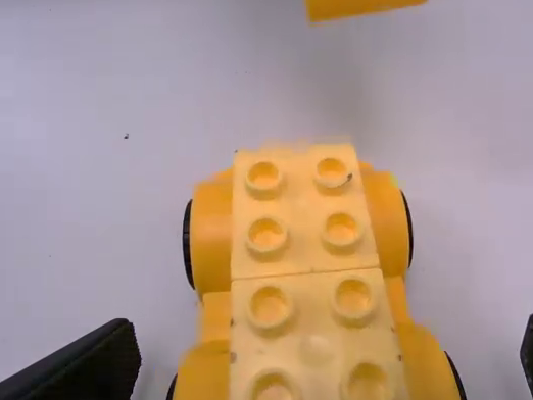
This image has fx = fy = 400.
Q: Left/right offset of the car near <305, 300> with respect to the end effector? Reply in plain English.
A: Roughly 0.005 m to the left.
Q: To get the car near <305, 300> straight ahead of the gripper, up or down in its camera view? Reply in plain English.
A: It has to go up to point at the car near <305, 300>.
